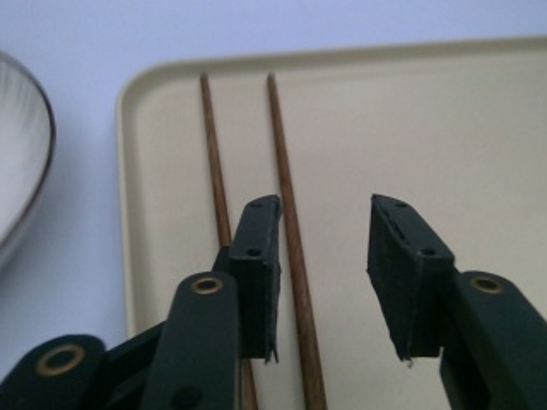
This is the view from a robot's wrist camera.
- How far off is the spot at pixel (484, 286) from whoever took this picture (inches)?
- approximately 2.7 inches
- depth of the spot at pixel (520, 69)
Use inches.
- approximately 10.2 inches
- Give the depth of the spot at pixel (496, 216) relative to the camera. Use inches.
- approximately 7.0 inches
- How far does the spot at pixel (496, 216) sit from the spot at pixel (491, 134) (inches)?
- approximately 2.5 inches
- Is the spot at pixel (491, 134) nearer than 19 inches to the camera or not? (yes/no)
- yes
- Does the spot at pixel (69, 245) lie beyond 5 inches of the camera? (yes/no)
- yes
- I want the one farther from the camera, the spot at pixel (243, 26) or the spot at pixel (67, 111).
- the spot at pixel (243, 26)
- If I drew a straight line from the spot at pixel (69, 245) to the spot at pixel (484, 286), how long would it be (inches)?
- approximately 5.9 inches
